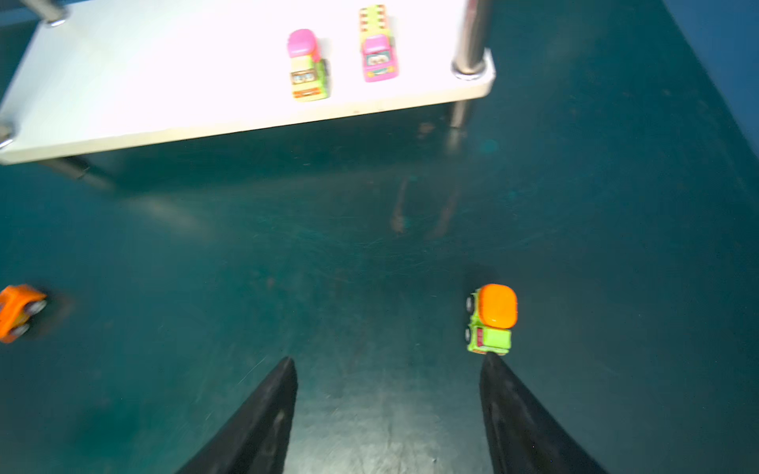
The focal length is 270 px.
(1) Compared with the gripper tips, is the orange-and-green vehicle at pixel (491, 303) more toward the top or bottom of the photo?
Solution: top
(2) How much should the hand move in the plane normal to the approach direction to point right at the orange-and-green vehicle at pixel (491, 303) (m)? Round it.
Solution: 0.08 meters right, 0.06 meters down
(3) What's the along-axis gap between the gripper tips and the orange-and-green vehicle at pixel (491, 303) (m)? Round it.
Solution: 0.09 meters
